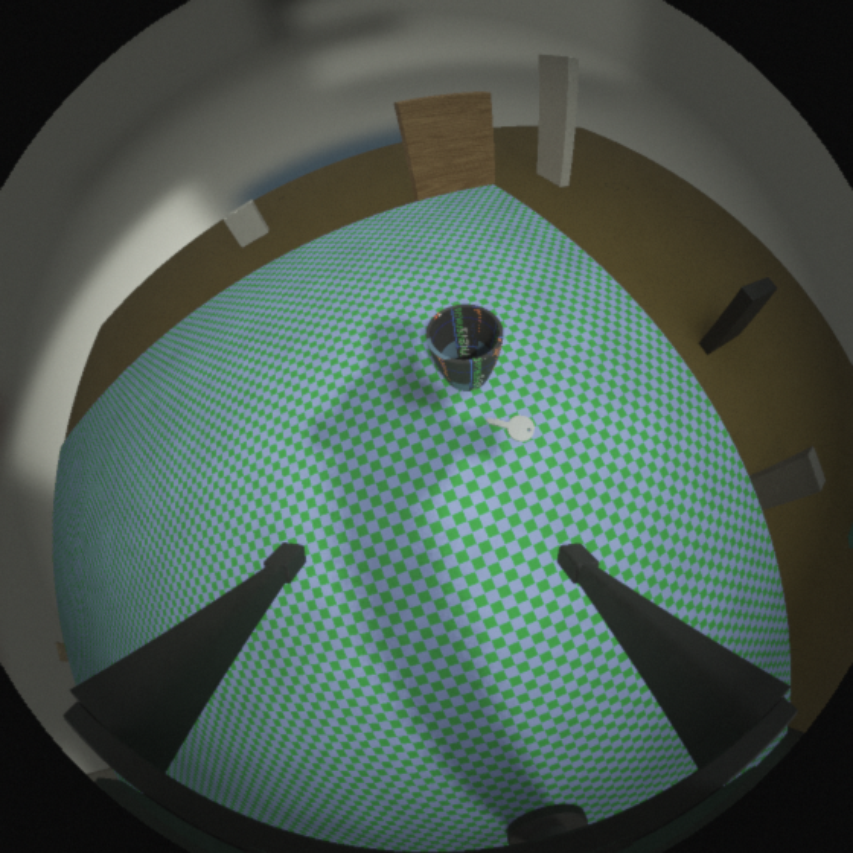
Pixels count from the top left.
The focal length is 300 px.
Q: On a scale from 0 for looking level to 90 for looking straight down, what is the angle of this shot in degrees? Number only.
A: 66
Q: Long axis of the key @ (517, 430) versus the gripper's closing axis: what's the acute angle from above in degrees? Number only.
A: 2
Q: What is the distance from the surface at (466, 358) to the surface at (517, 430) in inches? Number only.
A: 3.8
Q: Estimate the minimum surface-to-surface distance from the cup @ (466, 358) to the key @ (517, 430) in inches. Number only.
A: 1.3
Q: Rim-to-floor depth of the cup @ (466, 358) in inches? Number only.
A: 2.6
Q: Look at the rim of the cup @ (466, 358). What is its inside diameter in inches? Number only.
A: 2.4
